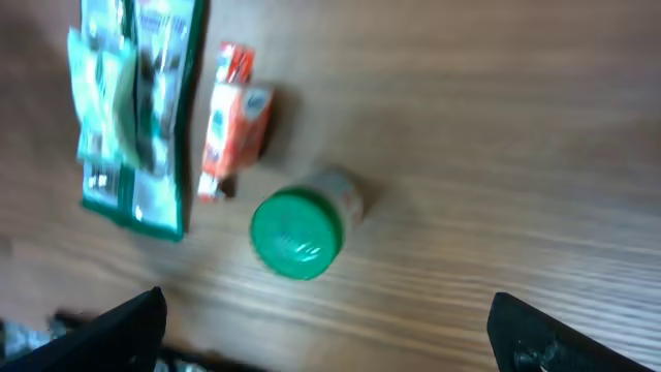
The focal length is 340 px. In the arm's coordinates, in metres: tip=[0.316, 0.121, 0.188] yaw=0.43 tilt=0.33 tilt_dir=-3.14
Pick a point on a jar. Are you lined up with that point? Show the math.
Jar: at (296, 234)
Going straight down, the gripper lands at: (400, 162)
Offset right in the picture ~ -0.059 m
Offset up in the picture ~ -0.037 m
Picture right, in the arm's axes = (cos(yaw), sin(yaw)) = (cos(0.43), sin(0.43)) = (0.909, 0.417)
Picture up, in the arm's axes = (-sin(yaw), cos(yaw)) = (-0.417, 0.909)
Move = offset right * picture right + offset up * picture up = -0.059 * (0.909, 0.417) + (-0.037) * (-0.417, 0.909) = (-0.038, -0.058) m
New position = tip + move = (0.316, 0.121) + (-0.038, -0.058) = (0.278, 0.063) m
Distance to move = sqrt((-0.038)**2 + (-0.058)**2) = 0.069 m
Lined up (within 0.02 m)? 0.069 >= 0.02, so no
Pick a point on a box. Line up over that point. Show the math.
Box: at (233, 122)
Going straight down, the gripper lands at: (400, 162)
Offset right in the picture ~ -0.123 m
Offset up in the picture ~ 0.032 m
Picture right, in the arm's axes = (cos(yaw), sin(yaw)) = (cos(0.43), sin(0.43)) = (0.909, 0.417)
Picture up, in the arm's axes = (-sin(yaw), cos(yaw)) = (-0.417, 0.909)
Move = offset right * picture right + offset up * picture up = -0.123 * (0.909, 0.417) + 0.032 * (-0.417, 0.909) = (-0.125, -0.022) m
New position = tip + move = (0.316, 0.121) + (-0.125, -0.022) = (0.191, 0.099) m
Distance to move = sqrt((-0.125)**2 + (-0.022)**2) = 0.127 m
Lined up before moving (within 0.02 m)? 0.127 >= 0.02, so no
